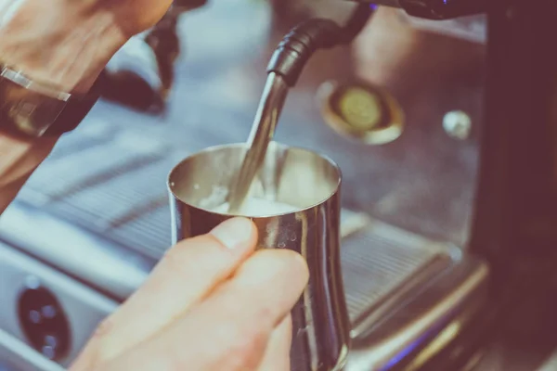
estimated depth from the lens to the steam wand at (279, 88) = 51.2 centimetres
